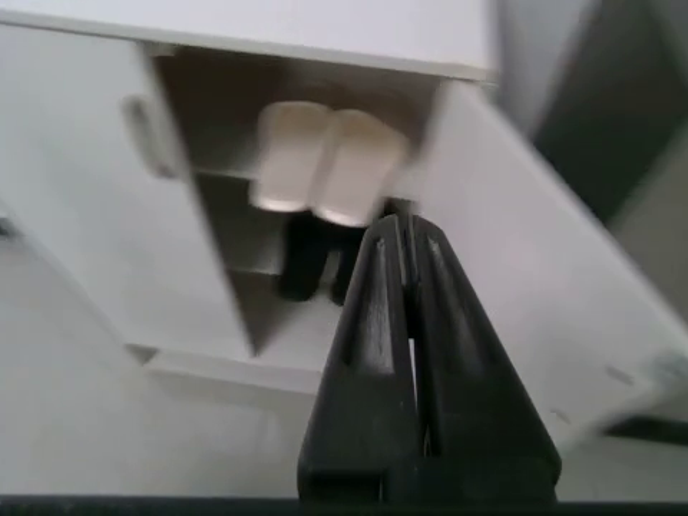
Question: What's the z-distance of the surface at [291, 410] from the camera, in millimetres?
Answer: Approximately 1035 mm.

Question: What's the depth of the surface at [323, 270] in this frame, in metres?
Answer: Approximately 0.810 m.

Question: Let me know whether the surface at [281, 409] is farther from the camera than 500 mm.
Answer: Yes.

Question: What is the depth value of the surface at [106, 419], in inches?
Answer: Approximately 40.9 in.

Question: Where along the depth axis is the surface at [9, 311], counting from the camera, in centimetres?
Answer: Approximately 117.8 cm.

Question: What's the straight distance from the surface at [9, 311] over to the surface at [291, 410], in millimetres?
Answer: Approximately 747 mm.

